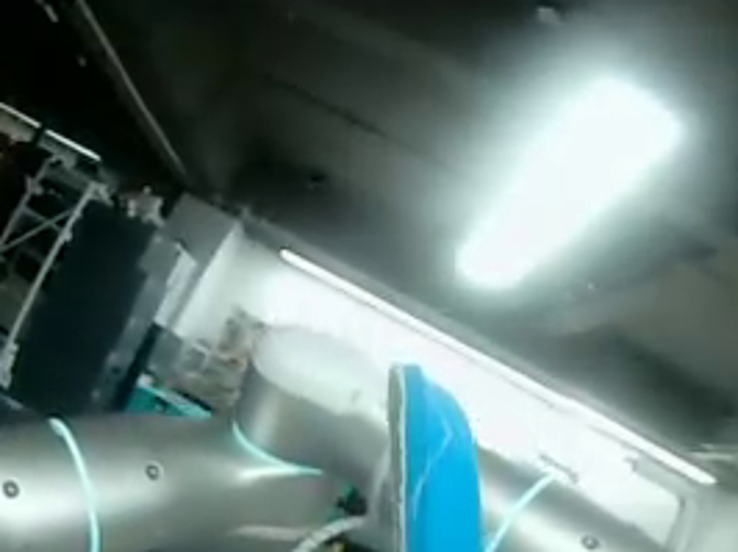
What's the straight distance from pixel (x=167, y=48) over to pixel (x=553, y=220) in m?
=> Roughly 3.2 m.
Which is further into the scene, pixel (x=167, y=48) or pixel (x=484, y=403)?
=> Pixel (x=484, y=403).
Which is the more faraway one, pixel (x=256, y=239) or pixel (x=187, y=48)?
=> Pixel (x=256, y=239).
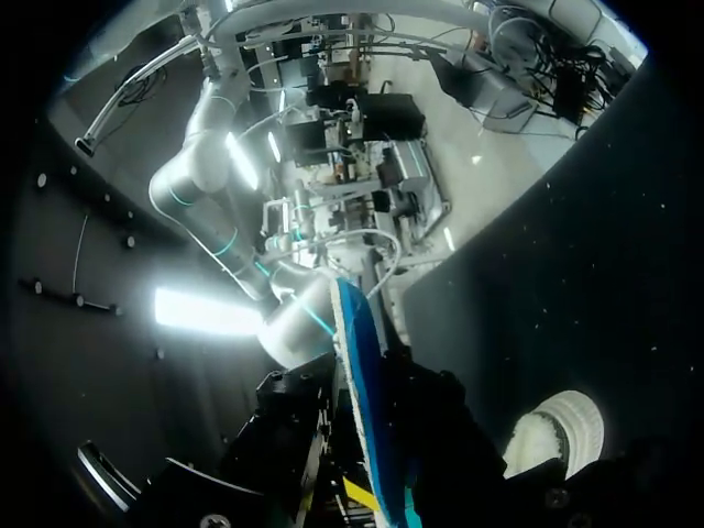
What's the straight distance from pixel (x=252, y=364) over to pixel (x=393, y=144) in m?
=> Roughly 4.6 m.
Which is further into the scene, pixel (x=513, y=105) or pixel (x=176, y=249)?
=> Pixel (x=176, y=249).
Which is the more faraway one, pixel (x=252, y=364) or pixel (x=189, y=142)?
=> Pixel (x=252, y=364).
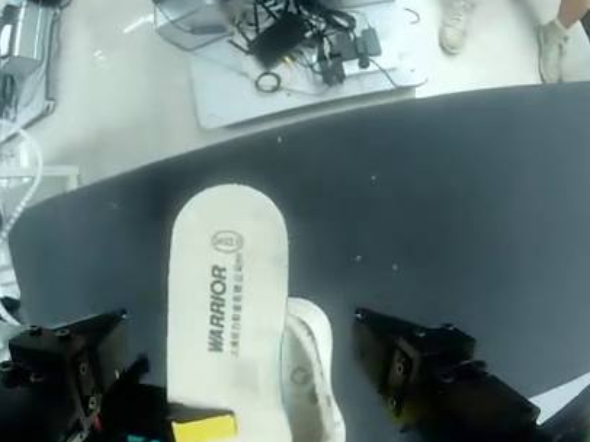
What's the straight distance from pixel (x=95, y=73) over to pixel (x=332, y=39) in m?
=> Roughly 1.1 m.
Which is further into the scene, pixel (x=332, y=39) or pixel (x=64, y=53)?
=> Pixel (x=64, y=53).
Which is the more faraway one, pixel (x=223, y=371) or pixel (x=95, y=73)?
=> Pixel (x=95, y=73).
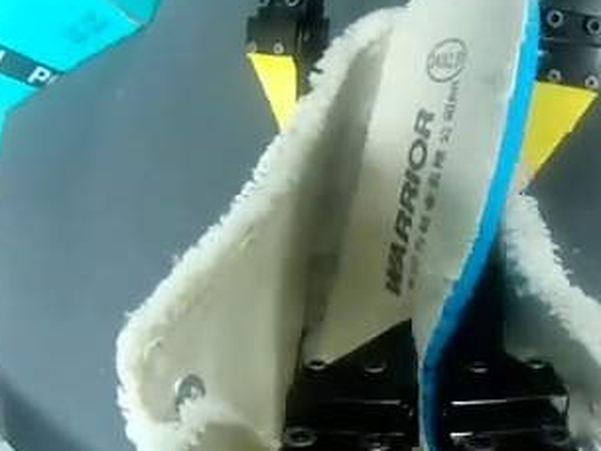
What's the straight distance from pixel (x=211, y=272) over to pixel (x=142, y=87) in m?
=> Roughly 0.2 m.
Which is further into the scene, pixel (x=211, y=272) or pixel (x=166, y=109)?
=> Pixel (x=166, y=109).
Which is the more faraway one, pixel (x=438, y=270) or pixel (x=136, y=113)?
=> Pixel (x=136, y=113).
